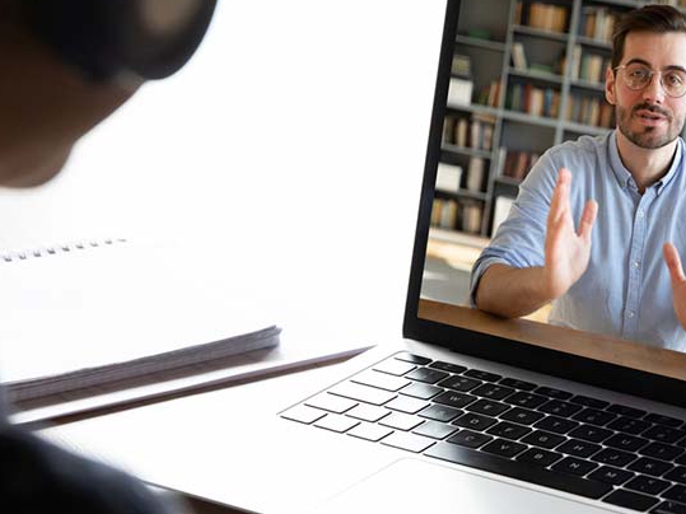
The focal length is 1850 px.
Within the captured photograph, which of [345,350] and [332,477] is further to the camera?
[345,350]

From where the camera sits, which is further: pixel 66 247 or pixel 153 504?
pixel 66 247

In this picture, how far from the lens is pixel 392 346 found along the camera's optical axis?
114cm

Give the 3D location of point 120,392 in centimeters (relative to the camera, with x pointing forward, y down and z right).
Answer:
(111, 8, -13)

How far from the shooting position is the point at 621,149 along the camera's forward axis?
104 centimetres

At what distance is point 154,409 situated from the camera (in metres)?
1.09

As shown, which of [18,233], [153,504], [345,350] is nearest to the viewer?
[153,504]

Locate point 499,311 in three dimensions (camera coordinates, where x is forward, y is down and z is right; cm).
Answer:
(110, 3, 9)

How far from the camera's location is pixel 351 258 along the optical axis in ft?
4.36

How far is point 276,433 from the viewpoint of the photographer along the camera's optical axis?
1.04m

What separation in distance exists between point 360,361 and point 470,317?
2.8 inches

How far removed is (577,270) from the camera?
3.46 feet

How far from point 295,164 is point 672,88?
551 millimetres

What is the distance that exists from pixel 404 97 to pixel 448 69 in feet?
1.86

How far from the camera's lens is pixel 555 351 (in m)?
1.07

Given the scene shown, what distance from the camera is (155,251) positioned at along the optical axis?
4.31ft

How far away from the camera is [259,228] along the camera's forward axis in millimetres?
1393

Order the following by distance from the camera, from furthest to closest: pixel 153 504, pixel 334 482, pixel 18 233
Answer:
pixel 18 233, pixel 334 482, pixel 153 504

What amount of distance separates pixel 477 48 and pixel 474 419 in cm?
23

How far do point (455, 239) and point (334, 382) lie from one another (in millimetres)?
117

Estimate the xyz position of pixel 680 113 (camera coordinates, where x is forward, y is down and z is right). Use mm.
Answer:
(1021, -80, 188)

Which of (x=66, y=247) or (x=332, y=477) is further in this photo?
(x=66, y=247)

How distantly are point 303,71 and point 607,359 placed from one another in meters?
0.79
